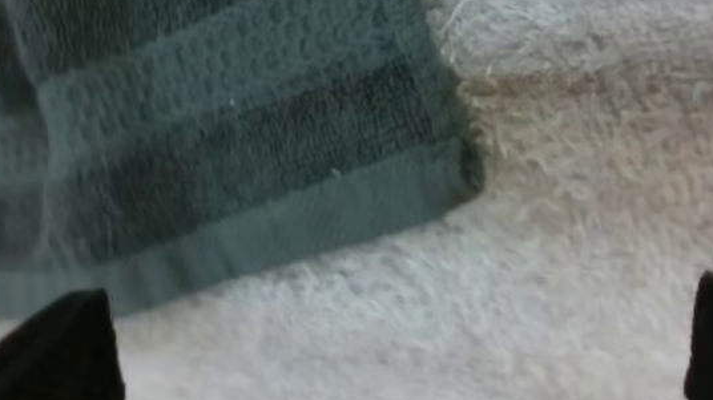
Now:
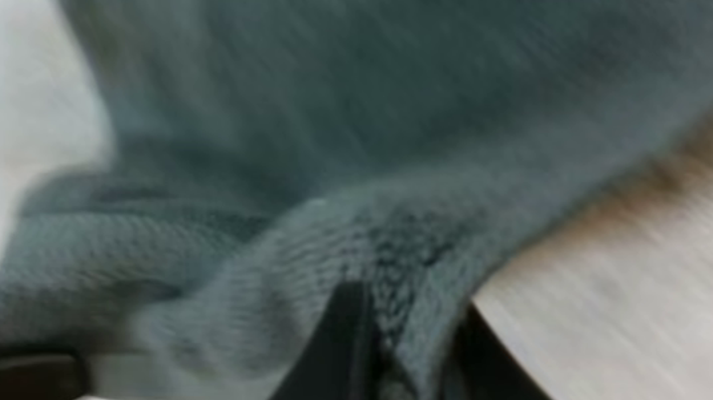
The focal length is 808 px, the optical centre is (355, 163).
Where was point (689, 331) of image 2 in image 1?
out of view
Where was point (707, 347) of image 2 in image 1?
out of view
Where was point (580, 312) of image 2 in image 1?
[236, 389]
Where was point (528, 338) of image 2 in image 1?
out of view
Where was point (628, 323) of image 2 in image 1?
[271, 399]
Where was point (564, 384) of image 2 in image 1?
out of view
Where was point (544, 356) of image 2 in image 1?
out of view
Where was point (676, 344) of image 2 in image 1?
out of view
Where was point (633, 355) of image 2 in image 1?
out of view
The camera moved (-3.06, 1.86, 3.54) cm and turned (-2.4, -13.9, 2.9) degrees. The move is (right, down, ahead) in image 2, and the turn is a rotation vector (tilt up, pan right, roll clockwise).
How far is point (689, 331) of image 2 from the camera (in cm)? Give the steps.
In image 1: out of view, so can't triangulate
Estimated depth ≈ 19.0 cm
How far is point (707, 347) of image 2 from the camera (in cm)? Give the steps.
In image 1: out of view, so can't triangulate
Estimated depth ≈ 18.8 cm
